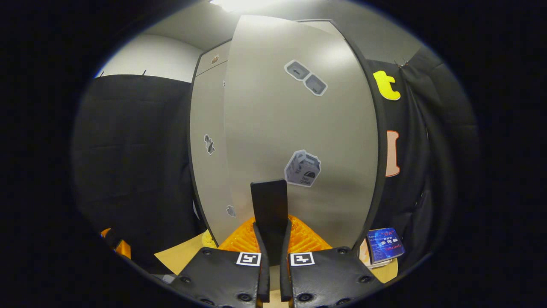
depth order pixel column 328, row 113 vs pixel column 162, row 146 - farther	pixel column 162, row 146
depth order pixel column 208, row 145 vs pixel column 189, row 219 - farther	pixel column 189, row 219
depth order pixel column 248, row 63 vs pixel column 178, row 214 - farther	pixel column 178, row 214
